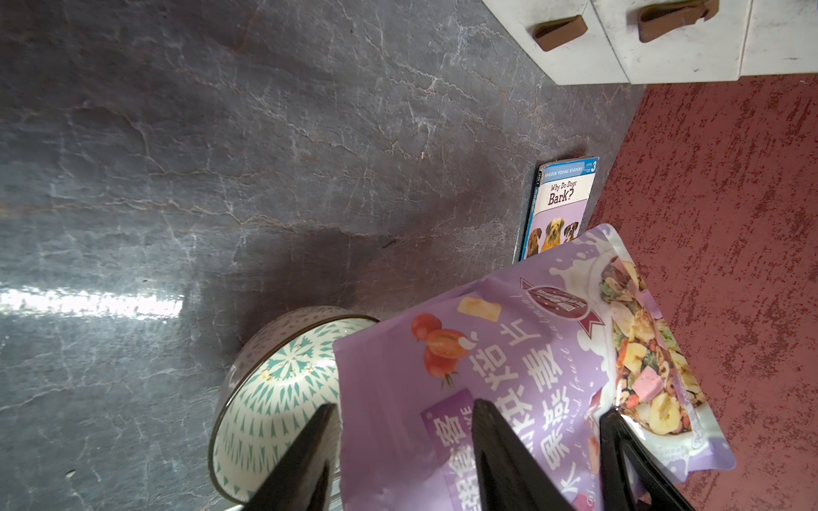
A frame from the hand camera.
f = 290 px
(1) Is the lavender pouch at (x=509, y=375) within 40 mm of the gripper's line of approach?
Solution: nope
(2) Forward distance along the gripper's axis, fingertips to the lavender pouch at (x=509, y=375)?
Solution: 39 mm more.
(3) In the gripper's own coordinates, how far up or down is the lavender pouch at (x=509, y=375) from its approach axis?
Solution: The gripper should go 26 mm down.
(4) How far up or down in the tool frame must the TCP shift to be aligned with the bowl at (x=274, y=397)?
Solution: It's 89 mm down in the gripper's frame.
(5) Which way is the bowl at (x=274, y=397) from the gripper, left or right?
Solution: It's left for the bowl at (x=274, y=397).
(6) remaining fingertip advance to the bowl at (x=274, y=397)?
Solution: About 76 mm along the axis.
